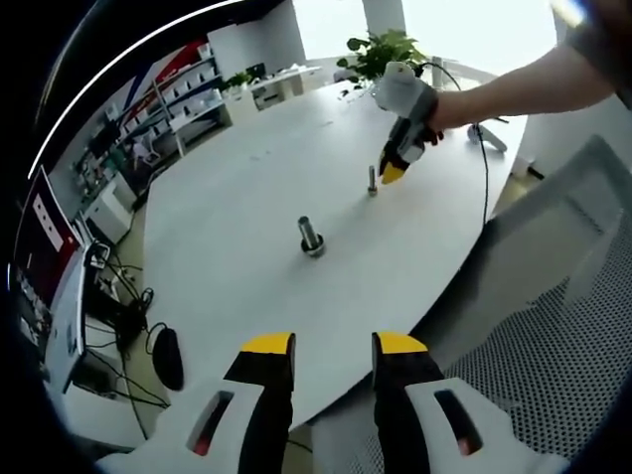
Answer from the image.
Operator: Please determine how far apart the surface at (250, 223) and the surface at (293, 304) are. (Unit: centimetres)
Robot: 19.9 centimetres
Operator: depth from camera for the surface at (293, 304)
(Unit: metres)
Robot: 0.276 metres
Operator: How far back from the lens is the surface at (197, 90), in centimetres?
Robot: 345.2 centimetres
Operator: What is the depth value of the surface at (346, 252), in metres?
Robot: 0.309 metres
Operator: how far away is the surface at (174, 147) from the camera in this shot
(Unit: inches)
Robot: 144.9 inches
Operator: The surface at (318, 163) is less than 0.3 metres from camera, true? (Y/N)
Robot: N
